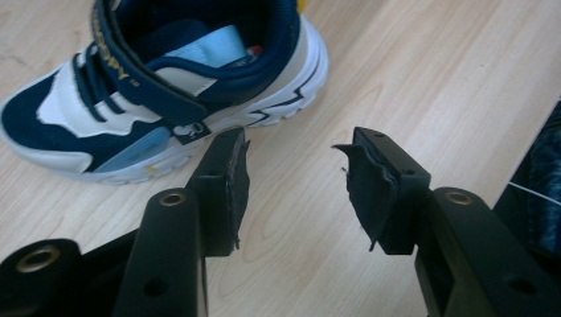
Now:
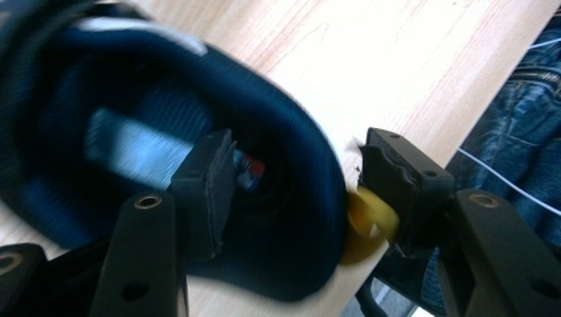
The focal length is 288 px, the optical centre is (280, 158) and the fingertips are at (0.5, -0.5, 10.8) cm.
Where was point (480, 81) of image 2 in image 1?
[521, 121]
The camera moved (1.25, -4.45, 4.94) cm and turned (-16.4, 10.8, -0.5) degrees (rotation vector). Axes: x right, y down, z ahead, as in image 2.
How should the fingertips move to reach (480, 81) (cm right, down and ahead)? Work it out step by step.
Match in image 1: (521, 121)
Lens distortion: small
Corrected for the turn = (521, 121) rotated by (16.4, -10.8, 0.5) degrees = (454, 44)
Disparity in y = 44 - 81 = -37 px
Pixels from centre = 44 - 158 = -114 px
Depth = (focal length × move down - pixels from centre × move ahead) / disparity = (288 × (-4.45) - (-114) × 4.94) / (-37) = (-1281.6 - (-563.16)) / (-37) = -718.44 / (-37) = 19.4 cm
Right of the camera ≈ 13.6 cm
Down from the camera ≈ -5.3 cm
From the fingertips = (right, down, depth) - fingertips = (13.6, -5.3, 19.4) - (0.5, -0.5, 10.8) = (13.1, -4.8, 8.6) cm
If I closed now, would that point be between the fingertips? no
